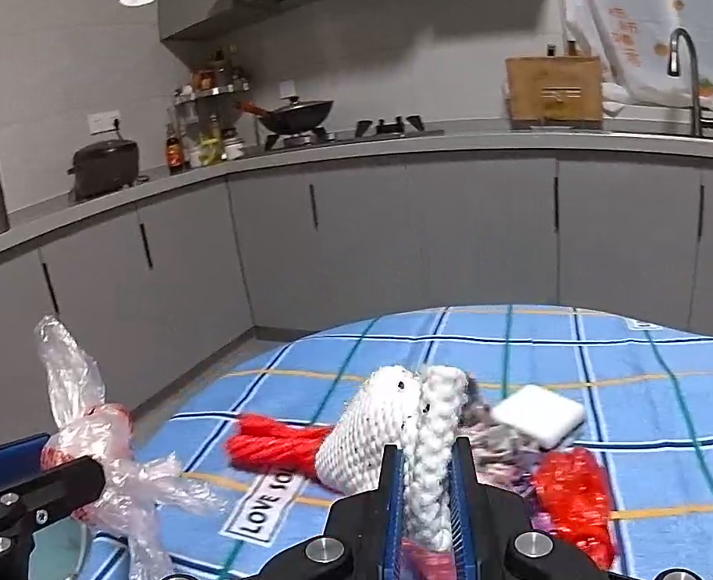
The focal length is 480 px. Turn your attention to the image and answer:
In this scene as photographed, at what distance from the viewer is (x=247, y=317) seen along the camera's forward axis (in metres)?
2.02

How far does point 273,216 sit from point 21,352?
1031 millimetres

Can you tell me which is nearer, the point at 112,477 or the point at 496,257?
the point at 112,477

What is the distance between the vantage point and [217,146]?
6.474 ft

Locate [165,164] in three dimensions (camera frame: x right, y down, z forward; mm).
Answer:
(-959, -630, 2226)

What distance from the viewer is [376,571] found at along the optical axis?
7.1cm

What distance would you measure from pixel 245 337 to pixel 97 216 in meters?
0.88

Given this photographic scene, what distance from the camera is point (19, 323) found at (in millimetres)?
1131

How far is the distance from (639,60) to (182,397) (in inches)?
84.61

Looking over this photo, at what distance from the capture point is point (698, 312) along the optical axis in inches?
46.35

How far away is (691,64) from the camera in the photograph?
1.27m

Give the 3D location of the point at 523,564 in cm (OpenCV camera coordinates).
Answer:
(2.7, 4.5, 6.7)

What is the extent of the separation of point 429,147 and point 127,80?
1517mm

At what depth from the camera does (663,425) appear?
0.31m

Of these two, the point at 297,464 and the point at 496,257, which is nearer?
the point at 297,464

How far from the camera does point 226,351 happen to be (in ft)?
6.36

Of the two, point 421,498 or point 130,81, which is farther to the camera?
point 130,81

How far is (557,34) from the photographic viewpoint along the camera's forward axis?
157.6cm

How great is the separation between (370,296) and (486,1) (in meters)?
1.28

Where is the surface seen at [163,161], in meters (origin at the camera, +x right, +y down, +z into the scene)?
(-0.960, -0.641, 2.204)

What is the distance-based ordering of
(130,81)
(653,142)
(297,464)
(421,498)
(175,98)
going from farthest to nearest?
1. (175,98)
2. (130,81)
3. (653,142)
4. (297,464)
5. (421,498)

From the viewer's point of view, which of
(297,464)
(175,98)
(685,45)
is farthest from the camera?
(175,98)

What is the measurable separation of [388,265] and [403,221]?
0.564 feet
